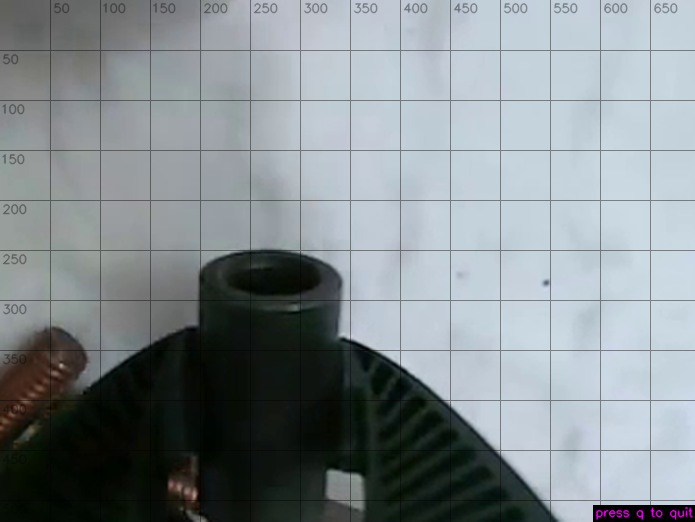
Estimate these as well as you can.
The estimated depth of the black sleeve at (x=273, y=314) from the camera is 0.109 m.
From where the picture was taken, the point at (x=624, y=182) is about 0.132 m away.
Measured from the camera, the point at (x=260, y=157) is 0.129 m away.
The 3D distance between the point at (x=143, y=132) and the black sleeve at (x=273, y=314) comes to 0.038 m.
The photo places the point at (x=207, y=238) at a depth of 0.132 m.
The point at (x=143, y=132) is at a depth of 0.128 m.
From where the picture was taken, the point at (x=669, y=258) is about 0.135 m away.
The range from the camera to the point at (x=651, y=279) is 0.136 m.
